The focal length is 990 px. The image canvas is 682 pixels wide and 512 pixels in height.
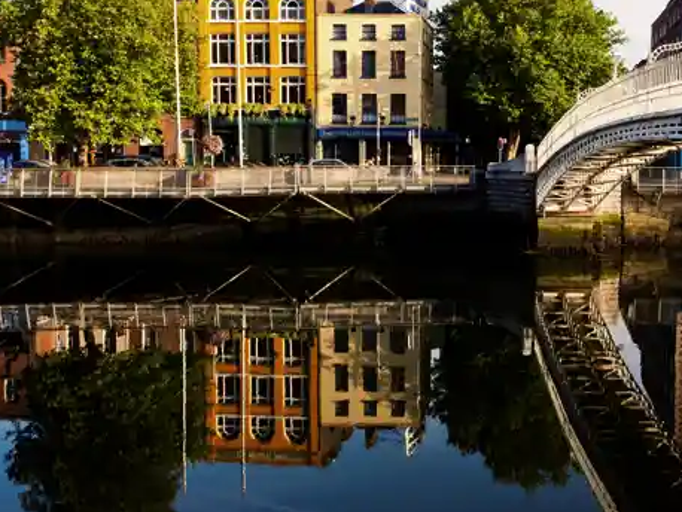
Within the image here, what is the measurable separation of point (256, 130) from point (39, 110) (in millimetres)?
12687

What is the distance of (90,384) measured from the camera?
1777 cm

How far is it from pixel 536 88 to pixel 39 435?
28223 millimetres

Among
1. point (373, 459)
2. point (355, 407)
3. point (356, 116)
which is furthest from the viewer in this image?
point (356, 116)

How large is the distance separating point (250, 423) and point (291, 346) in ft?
16.9

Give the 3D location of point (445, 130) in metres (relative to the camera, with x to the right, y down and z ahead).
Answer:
(5.01, -6.01, 46.94)

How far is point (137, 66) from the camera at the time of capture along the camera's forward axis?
114ft

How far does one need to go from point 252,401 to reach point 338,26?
101ft

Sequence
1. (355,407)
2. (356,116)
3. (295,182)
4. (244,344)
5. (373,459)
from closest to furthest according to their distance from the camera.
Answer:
(373,459)
(355,407)
(244,344)
(295,182)
(356,116)

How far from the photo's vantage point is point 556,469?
12.7 meters

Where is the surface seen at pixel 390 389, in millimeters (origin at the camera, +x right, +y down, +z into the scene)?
(887, 2348, 17519)

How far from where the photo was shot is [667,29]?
56.6 m

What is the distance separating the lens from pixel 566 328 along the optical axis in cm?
2138

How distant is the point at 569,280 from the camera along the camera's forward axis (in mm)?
27474

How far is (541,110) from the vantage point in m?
40.1

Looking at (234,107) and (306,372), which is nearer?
(306,372)

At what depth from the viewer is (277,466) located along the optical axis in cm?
1343

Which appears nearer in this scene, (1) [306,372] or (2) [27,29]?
(1) [306,372]

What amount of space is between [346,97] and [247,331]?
24789 mm

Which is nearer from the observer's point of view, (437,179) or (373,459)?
(373,459)

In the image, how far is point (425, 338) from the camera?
21.2 meters

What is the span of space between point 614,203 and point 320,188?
9.39m

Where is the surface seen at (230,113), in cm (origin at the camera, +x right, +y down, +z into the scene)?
(-487, -631, 4455)
